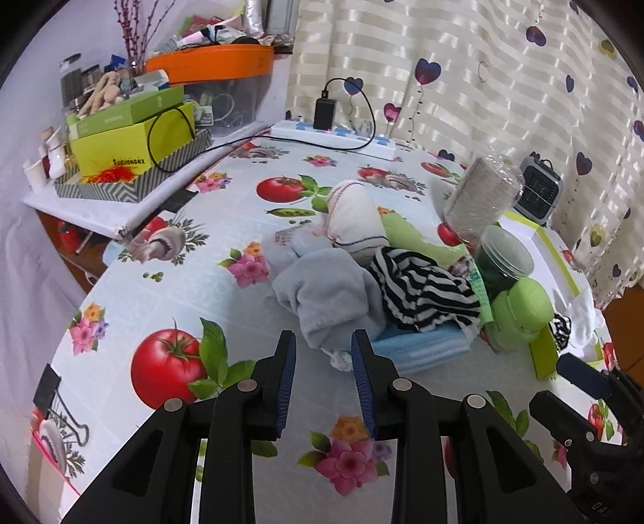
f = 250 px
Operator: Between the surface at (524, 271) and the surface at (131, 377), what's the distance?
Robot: 35.3 cm
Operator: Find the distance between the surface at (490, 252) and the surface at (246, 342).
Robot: 23.1 cm
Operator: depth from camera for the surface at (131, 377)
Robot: 13.6 cm
